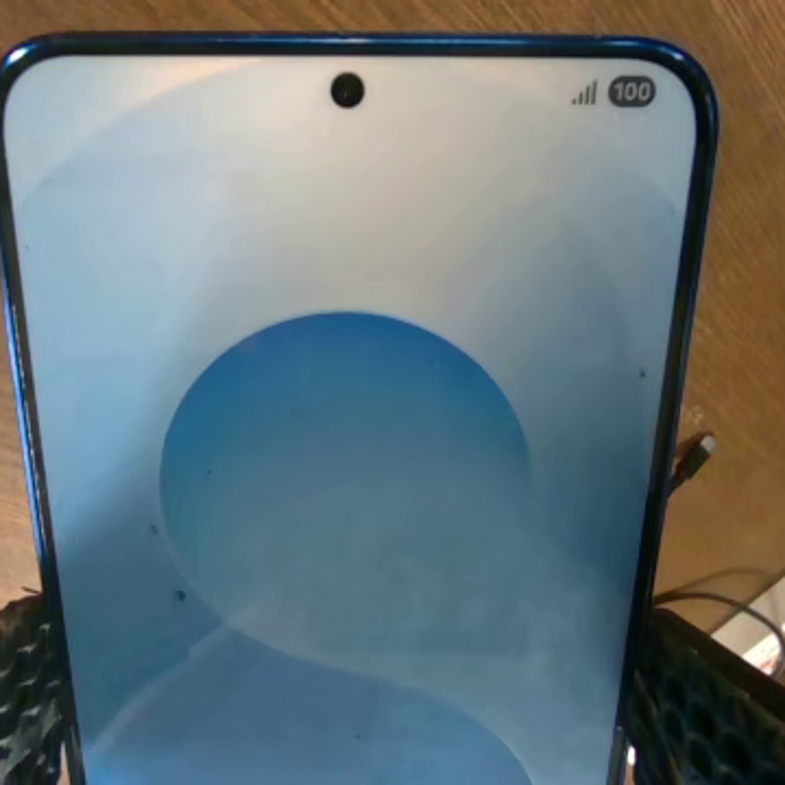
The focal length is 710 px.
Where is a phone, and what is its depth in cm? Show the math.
Pixel: (352, 236)
Edges: (20, 409), (677, 409)
Apparent span = 677 - 20 = 657 px
Real span ≈ 7.7 cm
Depth = focal length * real span / apparent span = 710 * 7.7 / 657 = 8.3 cm
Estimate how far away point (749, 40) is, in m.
0.25
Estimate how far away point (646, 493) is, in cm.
8.5
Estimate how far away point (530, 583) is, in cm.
8.8
